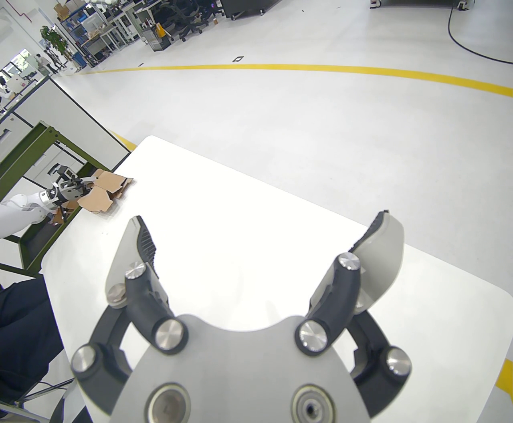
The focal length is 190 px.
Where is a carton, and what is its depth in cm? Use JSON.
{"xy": [102, 193], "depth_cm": 59.8}
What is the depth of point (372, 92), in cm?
130.5
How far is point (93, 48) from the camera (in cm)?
417.3
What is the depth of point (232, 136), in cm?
154.9
